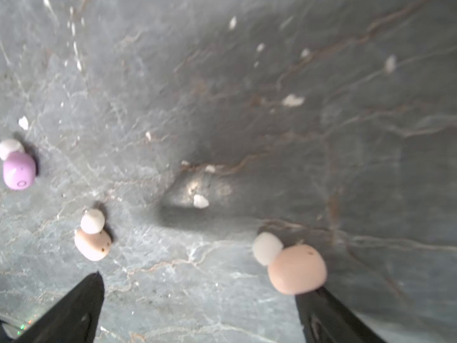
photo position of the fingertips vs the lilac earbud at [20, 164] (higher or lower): lower
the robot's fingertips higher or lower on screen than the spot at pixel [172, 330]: higher
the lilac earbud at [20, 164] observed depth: 12.2 cm
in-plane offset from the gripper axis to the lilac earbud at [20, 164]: left 10.6 cm; up 3.2 cm
